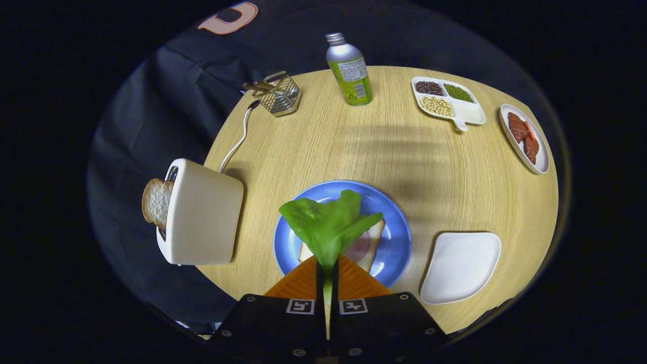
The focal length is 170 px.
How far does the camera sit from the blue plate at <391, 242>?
20.7 centimetres.

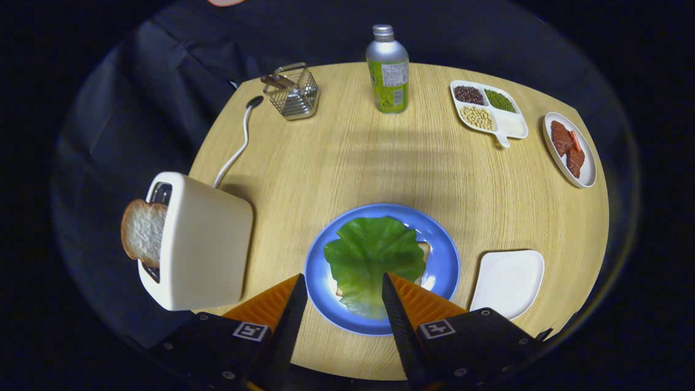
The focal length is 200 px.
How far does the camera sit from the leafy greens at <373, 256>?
24.2 centimetres.

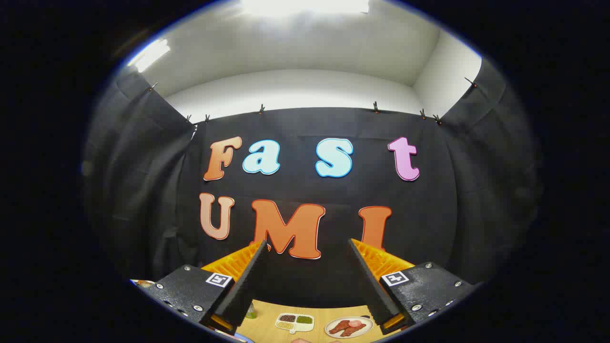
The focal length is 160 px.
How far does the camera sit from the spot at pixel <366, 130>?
81.1 centimetres.

